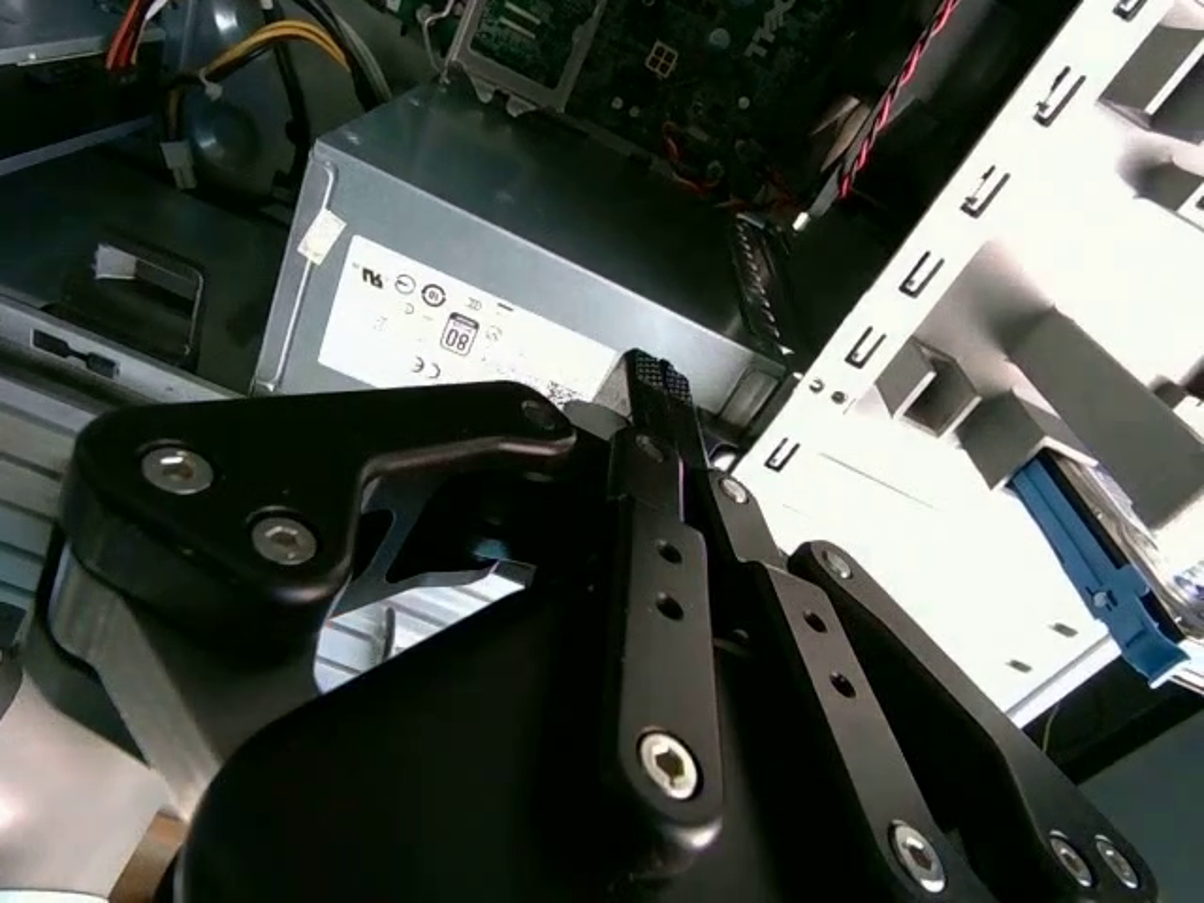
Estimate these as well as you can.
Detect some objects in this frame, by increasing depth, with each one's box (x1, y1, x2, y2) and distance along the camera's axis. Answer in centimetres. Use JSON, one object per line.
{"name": "red black twisted cable", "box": [839, 0, 959, 199], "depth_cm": 17.2}
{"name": "metal power supply unit", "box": [256, 87, 786, 431], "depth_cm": 19.5}
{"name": "yellow black cable", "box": [166, 19, 350, 141], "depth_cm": 25.5}
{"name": "green circuit board", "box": [470, 0, 856, 196], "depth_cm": 29.6}

